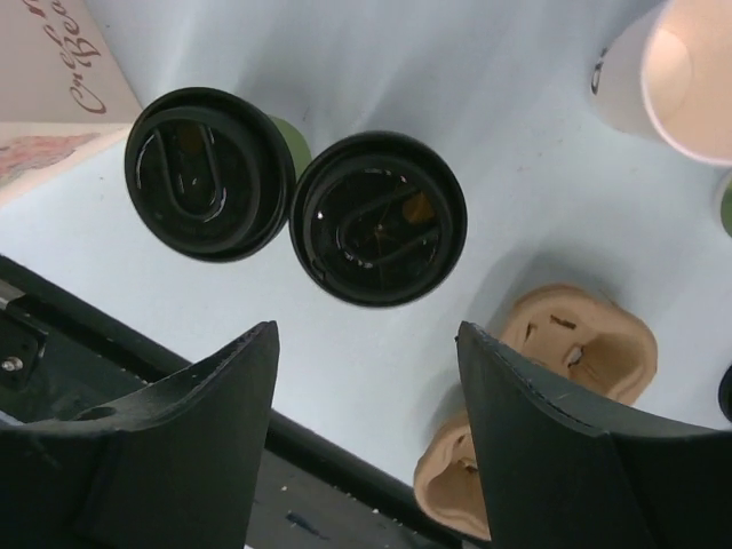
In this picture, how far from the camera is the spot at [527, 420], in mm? Estimated at 82 mm.
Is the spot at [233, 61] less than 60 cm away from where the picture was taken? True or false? True
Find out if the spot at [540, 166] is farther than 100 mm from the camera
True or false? True
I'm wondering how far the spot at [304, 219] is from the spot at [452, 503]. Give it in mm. ~273 mm
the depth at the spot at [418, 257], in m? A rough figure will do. The camera is 0.22 m from the spot at [418, 257].
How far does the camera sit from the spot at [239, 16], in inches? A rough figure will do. Around 12 in.
